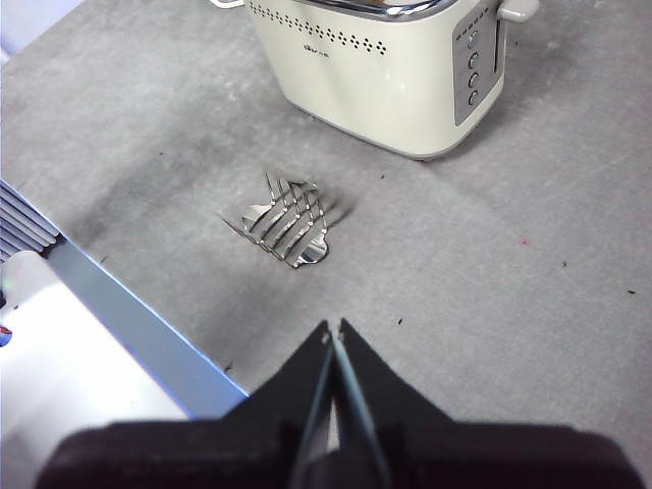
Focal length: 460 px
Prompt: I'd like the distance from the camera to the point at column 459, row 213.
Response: The camera is 444 millimeters from the point at column 459, row 213.

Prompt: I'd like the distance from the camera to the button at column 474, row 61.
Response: The camera is 401 millimeters from the button at column 474, row 61.

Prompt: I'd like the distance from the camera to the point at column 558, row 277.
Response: The camera is 388 millimeters from the point at column 558, row 277.

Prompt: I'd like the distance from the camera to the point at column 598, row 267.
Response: The camera is 385 millimeters from the point at column 598, row 267.

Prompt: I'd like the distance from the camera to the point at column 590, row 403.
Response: The camera is 335 millimeters from the point at column 590, row 403.

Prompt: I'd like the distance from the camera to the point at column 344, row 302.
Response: The camera is 427 millimeters from the point at column 344, row 302.

